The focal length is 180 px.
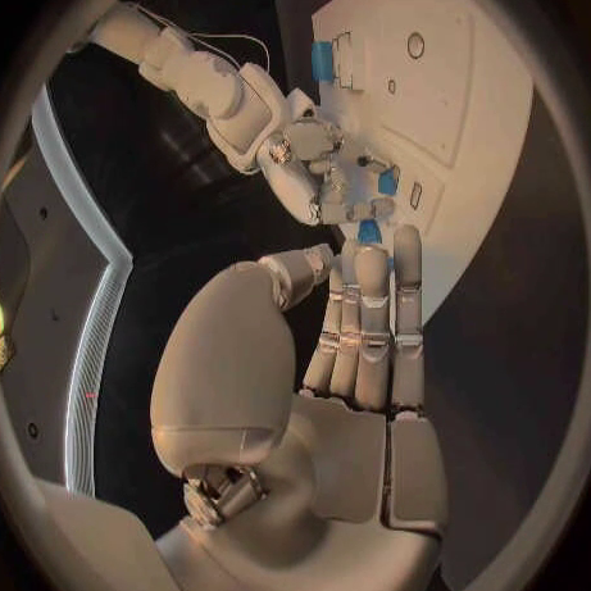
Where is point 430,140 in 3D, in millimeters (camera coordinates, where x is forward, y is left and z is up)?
(104, -123, 112)

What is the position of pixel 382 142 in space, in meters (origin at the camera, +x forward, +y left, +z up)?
(0.171, -0.111, 0.155)

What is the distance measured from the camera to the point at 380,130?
0.548 feet

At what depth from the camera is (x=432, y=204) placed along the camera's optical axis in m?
0.13

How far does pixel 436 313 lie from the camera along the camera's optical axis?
0.17 metres

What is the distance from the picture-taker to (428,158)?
117 millimetres

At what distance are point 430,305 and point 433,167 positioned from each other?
129 mm

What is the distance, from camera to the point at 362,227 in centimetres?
26.0

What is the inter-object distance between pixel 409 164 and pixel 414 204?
3.6cm

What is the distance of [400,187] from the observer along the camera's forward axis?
16.8cm

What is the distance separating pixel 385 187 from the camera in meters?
0.19

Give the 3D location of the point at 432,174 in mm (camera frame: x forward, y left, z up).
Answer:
(120, -133, 93)

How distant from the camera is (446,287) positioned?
147mm

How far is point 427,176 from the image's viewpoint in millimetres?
126
